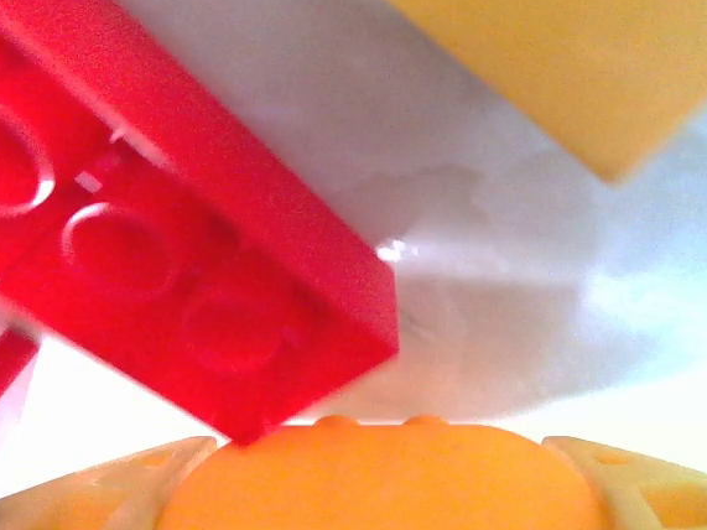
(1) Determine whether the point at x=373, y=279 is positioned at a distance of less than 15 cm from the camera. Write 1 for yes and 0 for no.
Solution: 1
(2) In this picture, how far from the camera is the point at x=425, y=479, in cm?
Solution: The point at x=425, y=479 sits about 7 cm away.
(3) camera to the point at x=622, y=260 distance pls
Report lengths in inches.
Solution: About 3 in.
